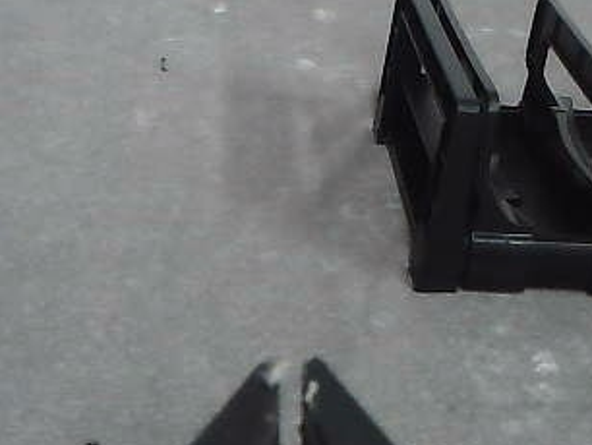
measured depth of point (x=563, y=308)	329 mm.
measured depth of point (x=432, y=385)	290 mm.
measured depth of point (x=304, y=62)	478 mm.
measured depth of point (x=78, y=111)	413 mm.
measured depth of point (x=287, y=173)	386 mm.
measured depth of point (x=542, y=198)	374 mm.
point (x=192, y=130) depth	408 mm.
